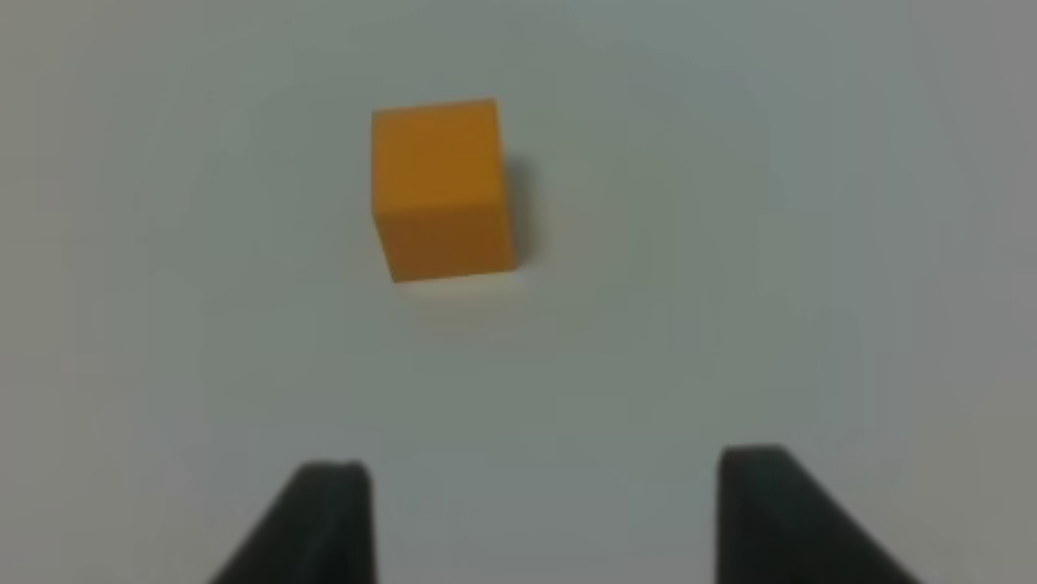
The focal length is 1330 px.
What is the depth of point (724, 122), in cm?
44.7
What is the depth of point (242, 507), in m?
0.38
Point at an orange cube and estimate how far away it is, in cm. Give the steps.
Location: (441, 191)
Opposite edges: (433, 103), (448, 278)
Apparent size = √((448 - 433)² + (278 - 103)²) = 176 px
Actual size ≈ 5.4 cm
Distance = focal length · actual size / apparent size = 1330 · 5.4 / 176 = 40.8 cm
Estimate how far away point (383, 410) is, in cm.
39.1
